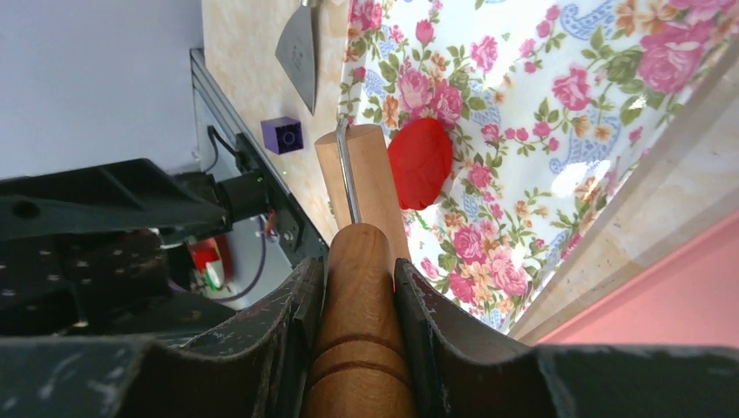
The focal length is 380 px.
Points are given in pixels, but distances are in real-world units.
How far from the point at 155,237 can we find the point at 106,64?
520 mm

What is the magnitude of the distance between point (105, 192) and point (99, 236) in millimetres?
34

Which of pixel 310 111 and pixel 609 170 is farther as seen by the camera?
pixel 310 111

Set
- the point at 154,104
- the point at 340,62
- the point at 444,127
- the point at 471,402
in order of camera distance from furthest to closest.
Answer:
the point at 154,104, the point at 340,62, the point at 444,127, the point at 471,402

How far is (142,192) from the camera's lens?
0.643 feet

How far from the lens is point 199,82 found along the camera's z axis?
0.669m

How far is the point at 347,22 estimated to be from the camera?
0.940 ft

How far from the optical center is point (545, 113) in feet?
0.643

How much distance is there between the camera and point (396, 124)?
29.1cm

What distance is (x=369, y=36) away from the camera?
0.284 metres

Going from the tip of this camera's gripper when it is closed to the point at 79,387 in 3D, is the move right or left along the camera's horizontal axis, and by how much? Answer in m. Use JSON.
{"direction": "left", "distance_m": 0.020}

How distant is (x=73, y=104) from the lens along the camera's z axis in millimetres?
609

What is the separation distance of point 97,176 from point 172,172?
69.6 cm

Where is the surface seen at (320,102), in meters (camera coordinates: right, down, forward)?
(-0.049, -0.109, 0.375)

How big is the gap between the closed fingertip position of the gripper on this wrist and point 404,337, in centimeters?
6.2

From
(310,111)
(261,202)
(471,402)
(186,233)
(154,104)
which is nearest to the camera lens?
(471,402)

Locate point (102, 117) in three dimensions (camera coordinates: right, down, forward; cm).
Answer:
(-46.7, -16.5, 65.0)

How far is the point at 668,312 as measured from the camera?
18.0 centimetres

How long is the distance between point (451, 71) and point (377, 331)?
0.184 meters

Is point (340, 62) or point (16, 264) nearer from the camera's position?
point (16, 264)

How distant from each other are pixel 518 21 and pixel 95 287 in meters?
0.272

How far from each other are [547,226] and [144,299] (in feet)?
0.805

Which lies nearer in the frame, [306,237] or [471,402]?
[471,402]

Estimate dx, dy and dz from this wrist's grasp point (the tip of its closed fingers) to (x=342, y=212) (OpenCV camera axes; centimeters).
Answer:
(-1.1, -2.0, 6.6)

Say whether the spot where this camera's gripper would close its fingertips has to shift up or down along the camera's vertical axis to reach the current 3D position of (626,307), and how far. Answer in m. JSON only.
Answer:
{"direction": "down", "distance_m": 0.030}

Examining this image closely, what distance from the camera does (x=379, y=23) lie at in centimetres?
27.2

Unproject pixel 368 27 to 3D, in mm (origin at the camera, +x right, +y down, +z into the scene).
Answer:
(-1, -139, 282)
